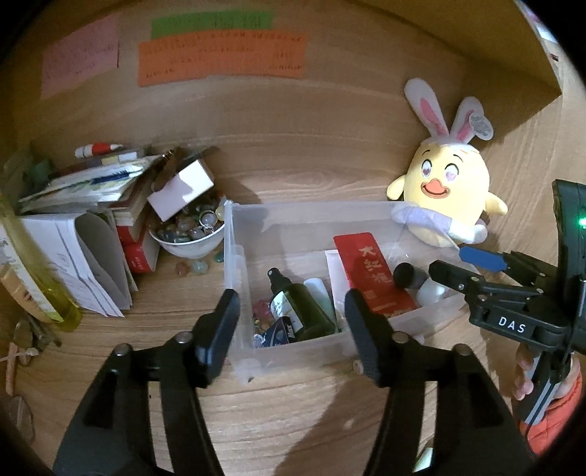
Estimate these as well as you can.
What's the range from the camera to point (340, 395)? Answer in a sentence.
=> It's 0.161 m away.
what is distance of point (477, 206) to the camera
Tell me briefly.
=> Close to 0.250 m.
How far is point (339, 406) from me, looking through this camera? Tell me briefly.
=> Somewhere near 0.153 m.
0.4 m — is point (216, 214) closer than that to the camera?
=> yes
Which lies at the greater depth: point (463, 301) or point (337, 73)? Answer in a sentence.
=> My answer is point (337, 73).
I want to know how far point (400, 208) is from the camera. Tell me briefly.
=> Roughly 0.294 m from the viewpoint.
